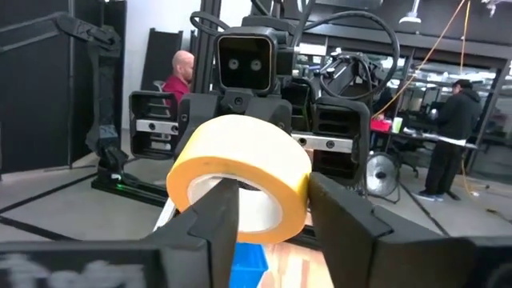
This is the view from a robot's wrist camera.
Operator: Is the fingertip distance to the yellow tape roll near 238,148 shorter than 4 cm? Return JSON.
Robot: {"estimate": true}
